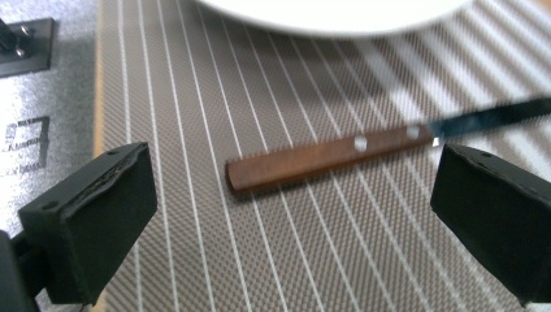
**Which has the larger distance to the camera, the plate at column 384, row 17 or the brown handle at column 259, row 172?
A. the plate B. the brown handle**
A. the plate

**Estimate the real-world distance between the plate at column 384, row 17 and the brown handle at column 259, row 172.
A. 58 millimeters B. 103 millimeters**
B. 103 millimeters

